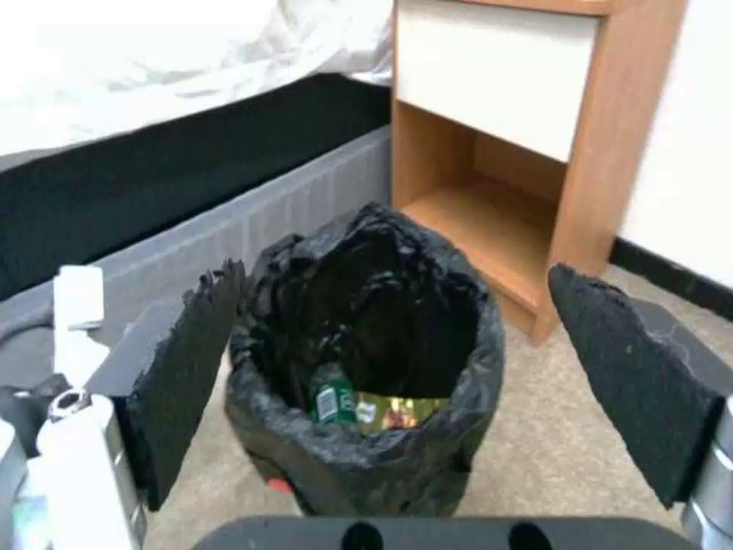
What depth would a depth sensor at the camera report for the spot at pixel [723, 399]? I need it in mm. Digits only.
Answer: 69
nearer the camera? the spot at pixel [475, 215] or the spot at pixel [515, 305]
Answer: spot at pixel [515, 305]
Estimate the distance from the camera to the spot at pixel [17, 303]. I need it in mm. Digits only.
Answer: 533
